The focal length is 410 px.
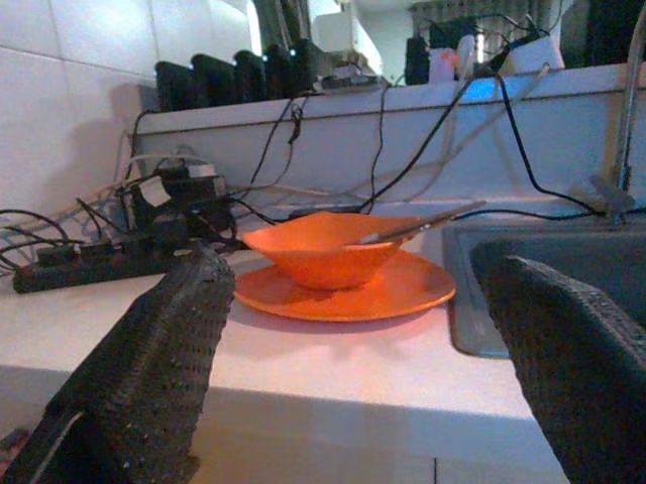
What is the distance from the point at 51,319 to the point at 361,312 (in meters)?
0.337

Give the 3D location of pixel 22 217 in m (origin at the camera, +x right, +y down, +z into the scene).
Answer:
(-0.482, -0.037, 0.641)

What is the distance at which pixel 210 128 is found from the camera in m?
0.813

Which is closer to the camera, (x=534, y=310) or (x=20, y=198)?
(x=534, y=310)

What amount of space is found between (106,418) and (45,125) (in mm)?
805

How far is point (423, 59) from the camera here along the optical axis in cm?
73.0

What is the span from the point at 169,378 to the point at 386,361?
0.832 feet

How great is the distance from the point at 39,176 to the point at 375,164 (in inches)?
22.35

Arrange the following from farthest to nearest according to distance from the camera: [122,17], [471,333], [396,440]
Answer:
[122,17], [471,333], [396,440]

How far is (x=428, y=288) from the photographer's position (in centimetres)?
41.5

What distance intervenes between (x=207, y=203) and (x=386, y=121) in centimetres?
34.8

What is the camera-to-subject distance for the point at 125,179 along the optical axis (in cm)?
82.4

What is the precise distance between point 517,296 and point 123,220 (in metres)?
0.852

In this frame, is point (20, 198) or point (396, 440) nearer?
point (396, 440)

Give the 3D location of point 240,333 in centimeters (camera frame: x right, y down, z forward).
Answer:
(-7.8, 8.4, 36.8)

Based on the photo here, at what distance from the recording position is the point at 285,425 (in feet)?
0.912

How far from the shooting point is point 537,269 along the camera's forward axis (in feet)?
0.279

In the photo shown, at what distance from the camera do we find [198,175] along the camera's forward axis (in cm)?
75.7

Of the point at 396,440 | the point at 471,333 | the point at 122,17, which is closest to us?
the point at 396,440

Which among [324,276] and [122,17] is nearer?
[324,276]

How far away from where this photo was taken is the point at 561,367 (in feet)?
0.235

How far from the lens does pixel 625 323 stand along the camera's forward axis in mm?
66

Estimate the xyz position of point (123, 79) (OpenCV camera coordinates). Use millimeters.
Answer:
(-426, -337, 849)
